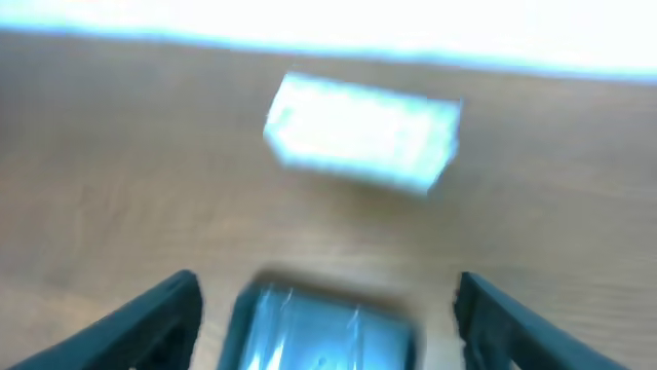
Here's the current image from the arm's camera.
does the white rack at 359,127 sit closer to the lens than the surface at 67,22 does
yes
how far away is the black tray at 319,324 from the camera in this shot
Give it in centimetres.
It's 35.0 cm away.
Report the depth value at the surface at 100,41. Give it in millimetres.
Looks like 517 mm.
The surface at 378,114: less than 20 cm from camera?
no
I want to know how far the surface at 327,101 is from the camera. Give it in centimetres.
32.8 cm from the camera.
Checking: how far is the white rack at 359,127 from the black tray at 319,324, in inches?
The distance is about 8.1 in.
